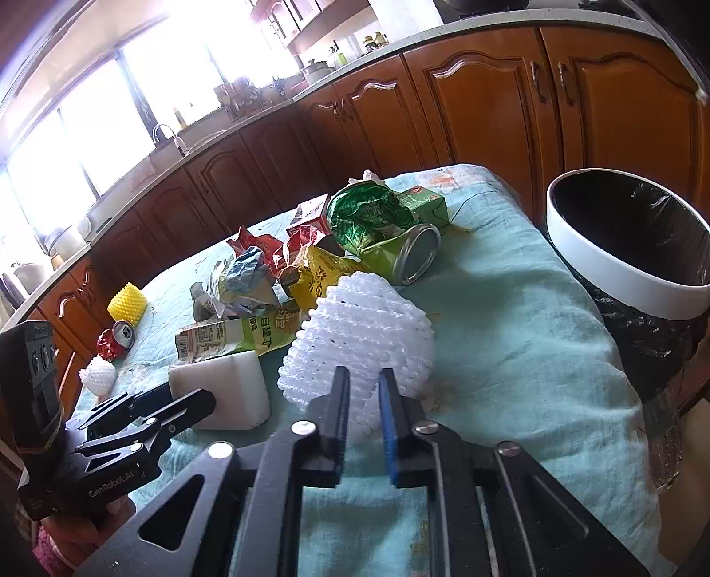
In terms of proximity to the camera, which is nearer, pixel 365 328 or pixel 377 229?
pixel 365 328

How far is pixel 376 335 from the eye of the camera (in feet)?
0.39

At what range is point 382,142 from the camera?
3.288 feet

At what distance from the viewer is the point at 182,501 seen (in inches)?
1.76

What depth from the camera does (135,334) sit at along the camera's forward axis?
14.60 inches

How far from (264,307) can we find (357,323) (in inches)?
4.77

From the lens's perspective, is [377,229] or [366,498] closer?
[366,498]

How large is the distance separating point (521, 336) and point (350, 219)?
5.55 inches

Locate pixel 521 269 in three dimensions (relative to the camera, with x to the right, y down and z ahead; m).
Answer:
(0.111, -0.024, 0.163)

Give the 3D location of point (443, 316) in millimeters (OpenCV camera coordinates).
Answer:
(54, 8, 169)

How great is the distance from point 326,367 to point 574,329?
0.14 m

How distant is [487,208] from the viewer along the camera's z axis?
0.23 metres

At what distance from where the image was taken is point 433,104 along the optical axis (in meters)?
0.67

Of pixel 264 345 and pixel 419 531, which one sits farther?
pixel 264 345

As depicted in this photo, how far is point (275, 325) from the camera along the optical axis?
209mm

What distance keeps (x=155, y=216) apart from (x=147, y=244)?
0.581 ft

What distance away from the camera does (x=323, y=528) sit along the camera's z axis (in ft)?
0.33

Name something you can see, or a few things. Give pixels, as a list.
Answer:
- small white foam net (99,375)
- crushed red can (120,337)
- white bin (621,284)
- crushed green can (391,235)
- yellow foam net (128,302)
- white foam fruit net (364,337)
